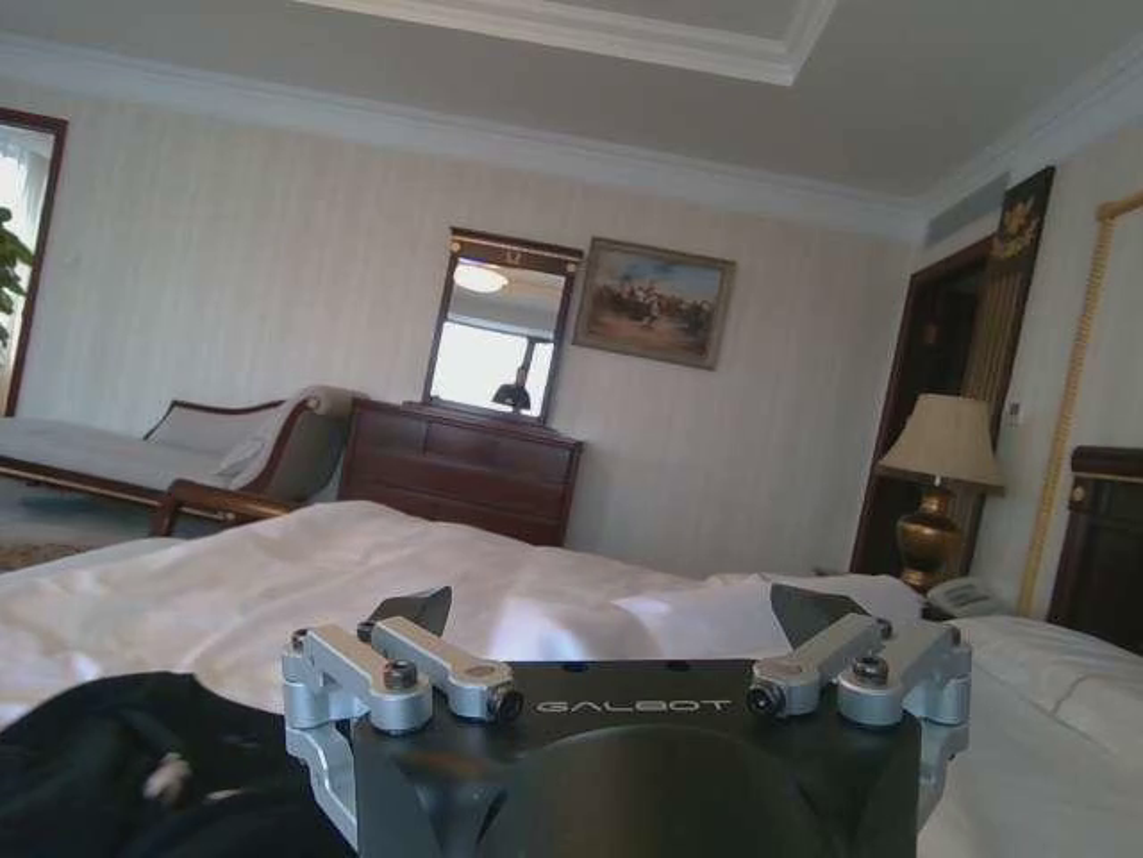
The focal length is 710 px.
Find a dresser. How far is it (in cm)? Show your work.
Pixel: (493, 474)
Edge pixels: (348, 441), (573, 494)
Size in pixels = sqrt((573 - 348)^2 + (494 - 441)^2) = 231 px
True size ≈ 109.9 cm
Depth = focal length * true size / size in pixels = 710 * 109.9 / 231 = 337.8 cm
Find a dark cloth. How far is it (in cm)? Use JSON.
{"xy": [81, 758], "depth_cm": 51.9}
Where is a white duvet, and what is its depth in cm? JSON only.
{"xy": [1045, 785], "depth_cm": 71.6}
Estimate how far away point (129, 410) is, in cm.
382.8
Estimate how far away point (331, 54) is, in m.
3.24
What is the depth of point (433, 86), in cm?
337.5
